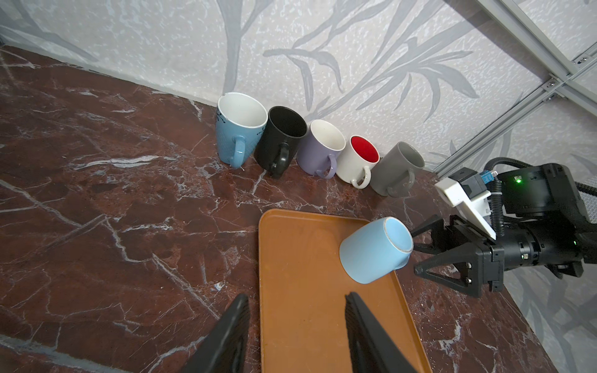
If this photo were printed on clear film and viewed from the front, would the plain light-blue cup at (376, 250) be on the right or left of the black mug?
Right.
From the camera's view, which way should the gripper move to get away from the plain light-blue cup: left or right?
Left.
